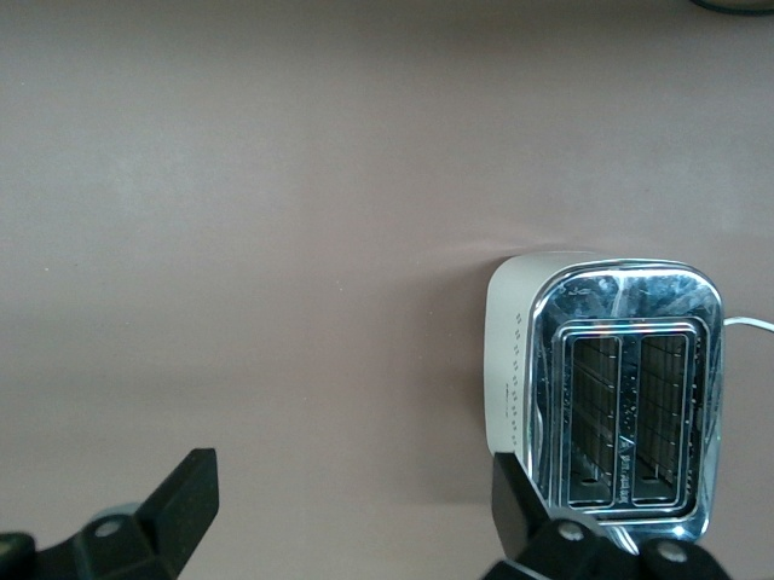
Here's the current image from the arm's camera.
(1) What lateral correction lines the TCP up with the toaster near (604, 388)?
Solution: Right: 18.5 cm
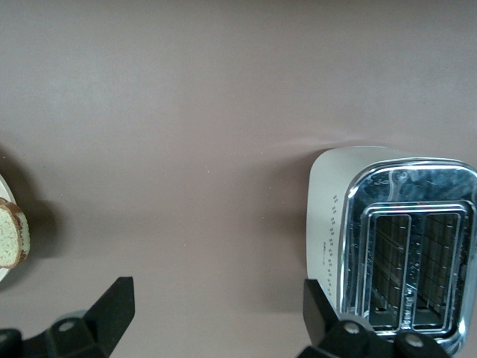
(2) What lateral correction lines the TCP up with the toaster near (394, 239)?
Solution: Right: 18.6 cm
